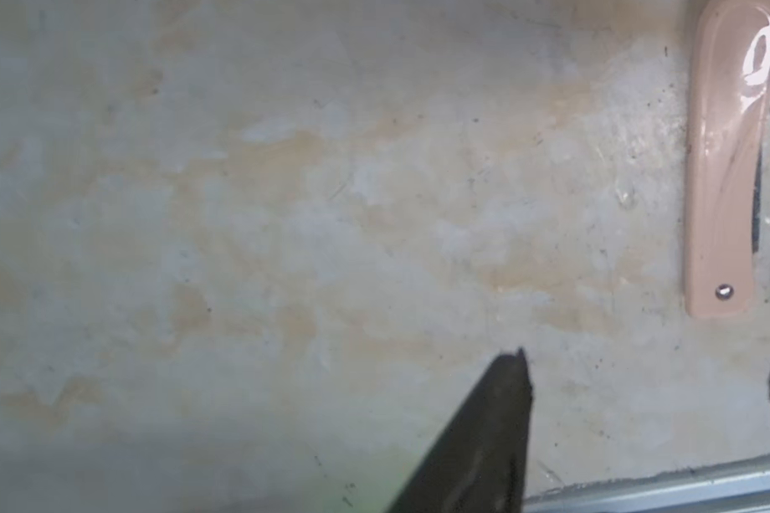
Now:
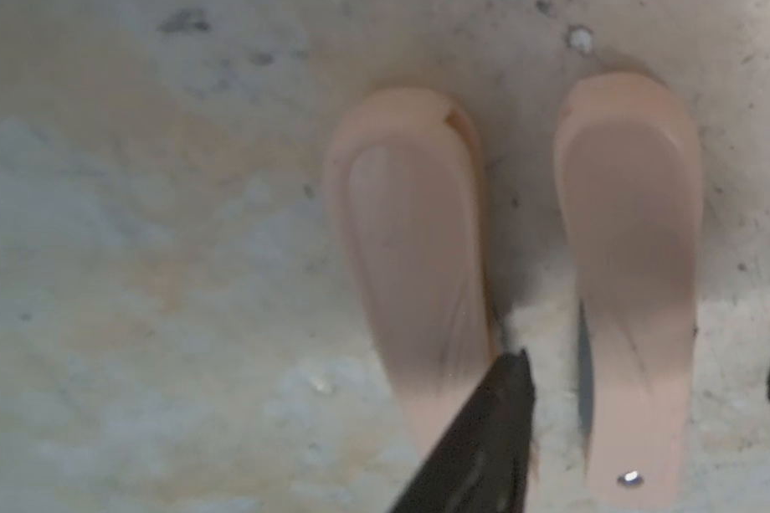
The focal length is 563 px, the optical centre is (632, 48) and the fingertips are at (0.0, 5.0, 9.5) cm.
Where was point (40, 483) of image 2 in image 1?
[424, 255]
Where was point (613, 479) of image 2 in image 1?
out of view
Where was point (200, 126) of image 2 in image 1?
[622, 2]
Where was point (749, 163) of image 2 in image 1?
out of view
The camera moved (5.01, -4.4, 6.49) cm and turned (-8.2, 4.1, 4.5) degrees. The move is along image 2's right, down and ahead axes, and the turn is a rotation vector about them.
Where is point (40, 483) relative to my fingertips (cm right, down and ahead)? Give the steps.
In image 1: (424, 255)
Lens distortion: small
With the camera's turn undone = (424, 255) rotated by (8.2, -4.1, -4.5) degrees = (401, 189)
Disparity in x = 401 - 40 = 361 px
Pixels from centre = 401 - 632 = -231 px
Depth = (focal length * move right - pixels from centre * move ahead) / disparity = (563 * 5.01 - (-231) * 6.49) / 361 = (2820.63 - (-1499.19)) / 361 = 4319.82 / 361 = 12.0 cm
Right of the camera ≈ -12.7 cm
Down from the camera ≈ 8.7 cm
Offset = (right, down, depth) - fingertips = (-12.7, 8.7, 12.0) - (0.0, 5.0, 9.5) = (-12.7, 3.7, 2.5) cm
Between the fingers? no
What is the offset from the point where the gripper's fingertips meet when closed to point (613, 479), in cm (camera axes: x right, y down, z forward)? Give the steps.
In image 1: out of view, so can't triangulate
Depth by eye ≈ 11.7 cm
Right of the camera ≈ -0.4 cm
Down from the camera ≈ 8.4 cm
Offset = (right, down, depth) - fingertips = (-0.4, 8.4, 11.7) - (0.0, 5.0, 9.5) = (-0.4, 3.4, 2.2) cm
Between the fingers? no
